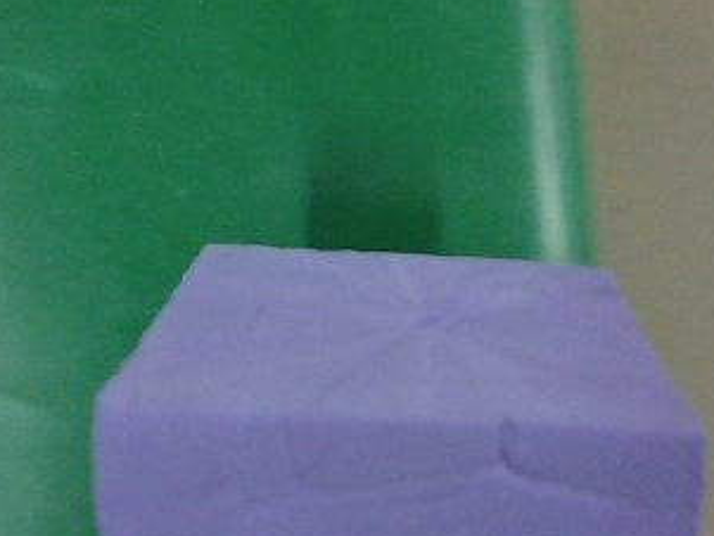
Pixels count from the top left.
Depth-wise, point (x=53, y=323) exceeds point (x=587, y=352) by 5.7 centimeters.
Looking through the camera, point (x=625, y=380) is about 12.9 centimeters away.
The camera is separated from point (x=466, y=461) by 12.0 centimeters.
